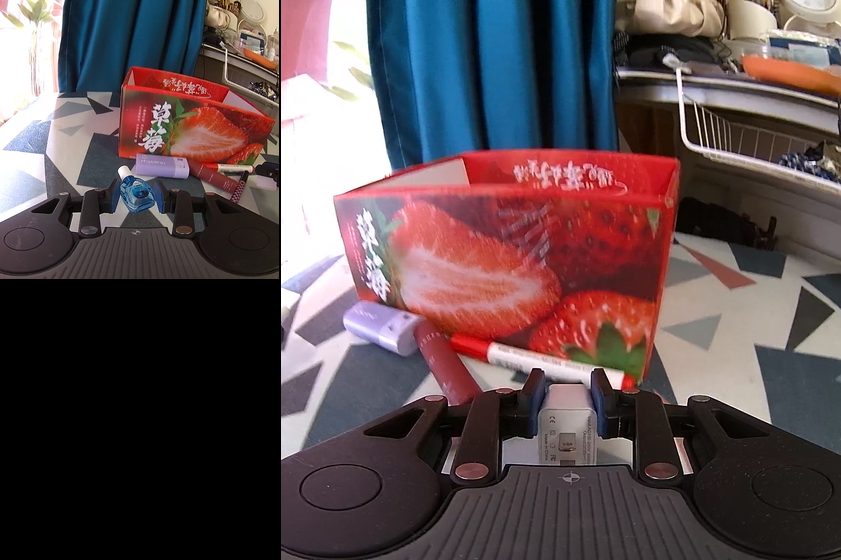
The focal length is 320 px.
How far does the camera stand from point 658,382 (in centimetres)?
21.5

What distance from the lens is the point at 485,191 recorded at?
188 millimetres

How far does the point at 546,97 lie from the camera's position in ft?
1.480

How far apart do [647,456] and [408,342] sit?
23.4cm

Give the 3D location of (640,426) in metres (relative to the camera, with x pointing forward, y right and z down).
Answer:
(0.071, 0.019, 0.036)

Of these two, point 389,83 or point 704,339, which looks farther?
point 389,83

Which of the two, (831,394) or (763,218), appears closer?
(831,394)

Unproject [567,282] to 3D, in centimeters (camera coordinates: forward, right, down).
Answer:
(19.5, 0.3, 0.2)

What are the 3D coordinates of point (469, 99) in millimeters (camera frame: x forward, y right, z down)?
(460, -151, -301)

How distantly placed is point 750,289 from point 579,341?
0.801 ft

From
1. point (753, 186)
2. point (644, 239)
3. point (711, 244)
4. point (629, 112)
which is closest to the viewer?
point (644, 239)

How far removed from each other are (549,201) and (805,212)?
889mm

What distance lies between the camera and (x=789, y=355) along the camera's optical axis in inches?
8.94

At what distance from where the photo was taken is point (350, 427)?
0.575 feet

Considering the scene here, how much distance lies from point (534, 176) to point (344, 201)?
0.790 ft

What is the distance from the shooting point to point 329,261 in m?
0.435

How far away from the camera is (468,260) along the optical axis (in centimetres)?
21.6

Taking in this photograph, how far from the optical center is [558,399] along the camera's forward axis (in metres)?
0.108

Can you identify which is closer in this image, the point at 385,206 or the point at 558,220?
the point at 558,220

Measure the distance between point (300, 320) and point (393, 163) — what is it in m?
0.422

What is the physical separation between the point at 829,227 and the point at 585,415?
954 millimetres

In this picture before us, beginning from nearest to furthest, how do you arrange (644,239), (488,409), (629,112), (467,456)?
(467,456) < (488,409) < (644,239) < (629,112)

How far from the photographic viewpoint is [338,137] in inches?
26.94
